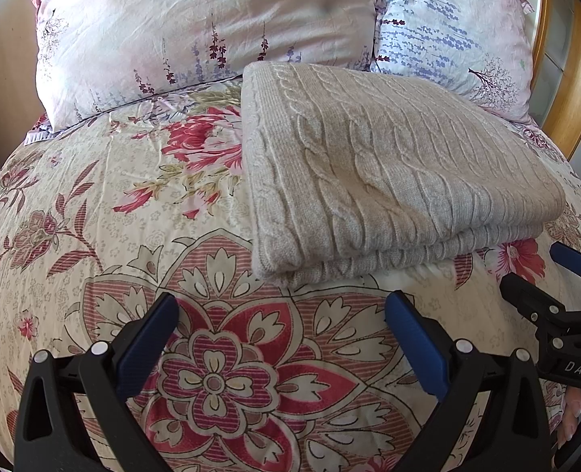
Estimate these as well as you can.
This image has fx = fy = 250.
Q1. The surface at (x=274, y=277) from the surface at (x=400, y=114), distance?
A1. A string stretched from the surface at (x=274, y=277) to the surface at (x=400, y=114) would measure 119 mm.

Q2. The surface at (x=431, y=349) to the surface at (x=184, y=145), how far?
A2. The direct distance between the surface at (x=431, y=349) and the surface at (x=184, y=145) works out to 211 mm.

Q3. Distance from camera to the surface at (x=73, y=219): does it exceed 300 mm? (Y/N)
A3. N.

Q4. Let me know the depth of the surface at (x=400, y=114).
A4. The depth of the surface at (x=400, y=114) is 126 mm.

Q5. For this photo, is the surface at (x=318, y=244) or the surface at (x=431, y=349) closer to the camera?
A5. Measured from the camera, the closer of the surface at (x=318, y=244) and the surface at (x=431, y=349) is the surface at (x=431, y=349).

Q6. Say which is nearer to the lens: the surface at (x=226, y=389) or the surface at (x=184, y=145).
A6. Depth-wise, of the surface at (x=226, y=389) and the surface at (x=184, y=145), the nearer is the surface at (x=226, y=389).

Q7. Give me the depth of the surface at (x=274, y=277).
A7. In this image, the depth of the surface at (x=274, y=277) is roughly 104 mm.

